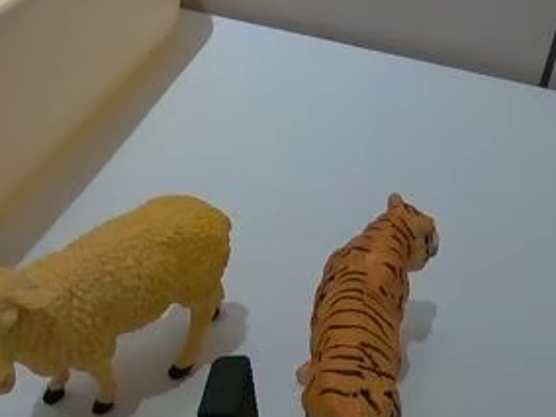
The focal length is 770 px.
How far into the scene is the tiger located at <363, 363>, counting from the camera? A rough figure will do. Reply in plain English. Close to 19 centimetres.
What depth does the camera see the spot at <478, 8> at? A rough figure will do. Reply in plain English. Close to 40 centimetres.
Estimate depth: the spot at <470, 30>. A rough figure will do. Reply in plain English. Depth: 41 centimetres.
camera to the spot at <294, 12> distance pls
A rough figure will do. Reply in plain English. The spot at <294, 12> sits about 43 centimetres away.
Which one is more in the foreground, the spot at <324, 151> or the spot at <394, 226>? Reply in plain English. Looks like the spot at <394, 226>.
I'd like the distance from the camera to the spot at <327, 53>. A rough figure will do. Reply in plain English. I'd say 41 centimetres.
